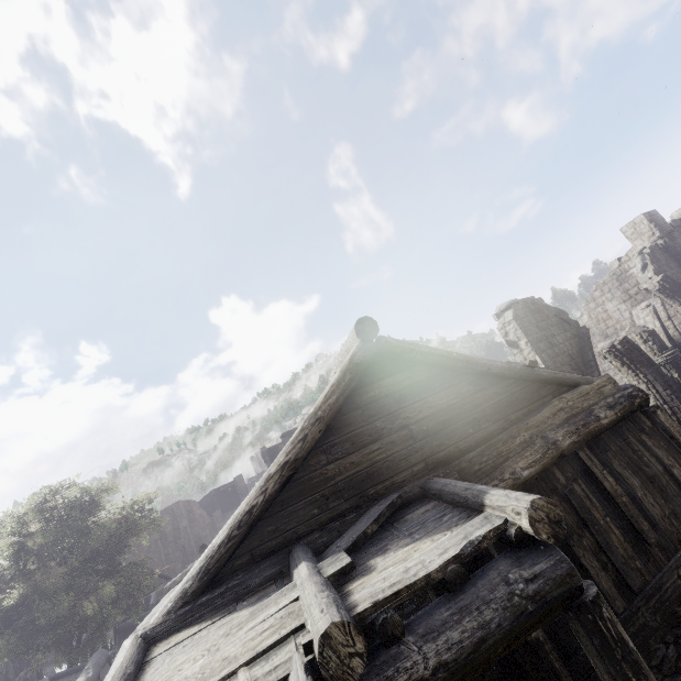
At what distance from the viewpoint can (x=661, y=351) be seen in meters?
13.4

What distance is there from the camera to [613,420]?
6.52 metres

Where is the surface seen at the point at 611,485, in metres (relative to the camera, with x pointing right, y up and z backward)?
(4.60, -2.48, -5.94)

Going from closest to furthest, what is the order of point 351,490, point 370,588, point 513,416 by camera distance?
point 370,588 → point 351,490 → point 513,416

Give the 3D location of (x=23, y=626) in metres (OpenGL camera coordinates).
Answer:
(-14.38, -13.02, -16.22)

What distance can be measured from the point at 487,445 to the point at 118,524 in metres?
20.0

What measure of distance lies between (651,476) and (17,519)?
25.1 m

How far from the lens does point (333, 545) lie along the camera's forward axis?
484 cm

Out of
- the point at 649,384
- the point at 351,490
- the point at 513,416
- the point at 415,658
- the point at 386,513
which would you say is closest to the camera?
the point at 415,658

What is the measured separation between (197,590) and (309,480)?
198cm

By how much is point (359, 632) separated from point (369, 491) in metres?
2.64

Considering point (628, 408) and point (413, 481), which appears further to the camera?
point (628, 408)

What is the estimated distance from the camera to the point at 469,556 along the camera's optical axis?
11.5 feet

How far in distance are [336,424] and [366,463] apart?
80 cm

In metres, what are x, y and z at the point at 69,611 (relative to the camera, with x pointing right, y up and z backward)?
(-10.95, -10.99, -14.44)

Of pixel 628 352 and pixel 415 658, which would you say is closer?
pixel 415 658

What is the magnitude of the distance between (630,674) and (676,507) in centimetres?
438

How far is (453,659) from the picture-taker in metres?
2.93

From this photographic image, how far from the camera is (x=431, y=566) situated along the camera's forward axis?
347 centimetres

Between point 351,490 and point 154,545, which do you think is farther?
point 154,545

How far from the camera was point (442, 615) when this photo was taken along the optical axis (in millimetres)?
3169

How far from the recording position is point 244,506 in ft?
16.8

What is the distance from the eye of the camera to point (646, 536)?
18.5ft
